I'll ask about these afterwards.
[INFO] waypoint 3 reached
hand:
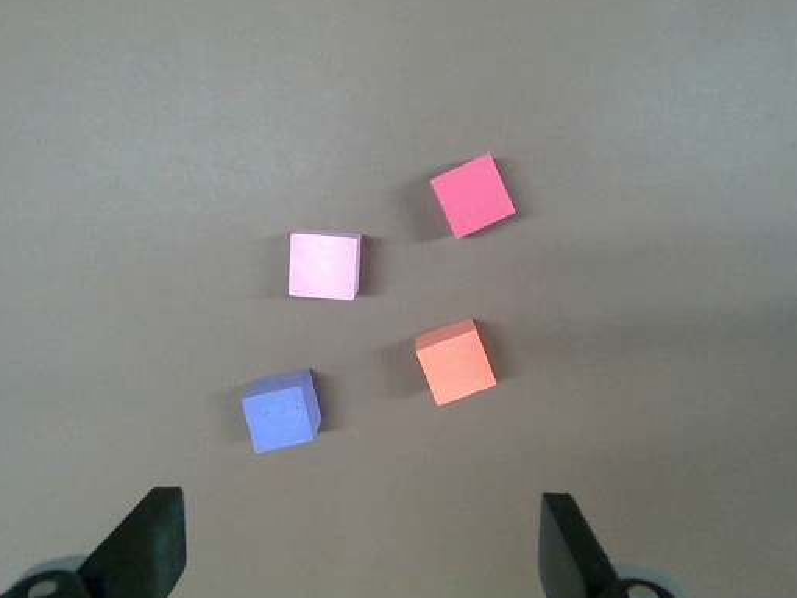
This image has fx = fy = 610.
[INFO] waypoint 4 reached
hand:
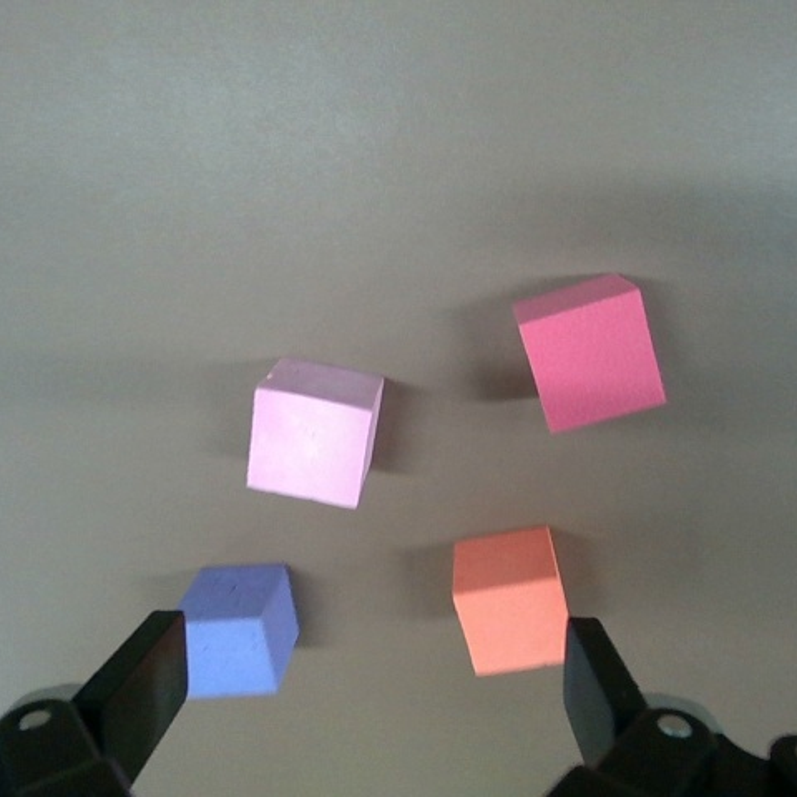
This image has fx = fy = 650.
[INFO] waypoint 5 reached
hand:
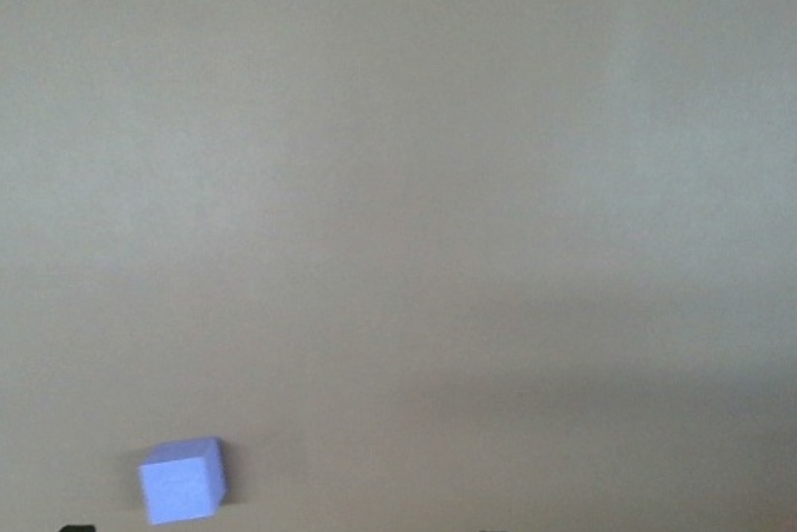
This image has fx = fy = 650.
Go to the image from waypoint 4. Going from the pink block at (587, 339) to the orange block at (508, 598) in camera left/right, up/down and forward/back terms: 3.0 cm left, 14.3 cm down and 5.8 cm forward.
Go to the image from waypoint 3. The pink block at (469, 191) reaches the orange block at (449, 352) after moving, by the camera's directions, 1.6 cm left, 15.0 cm down and 2.9 cm forward.
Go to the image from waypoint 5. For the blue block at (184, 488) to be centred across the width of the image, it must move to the right.
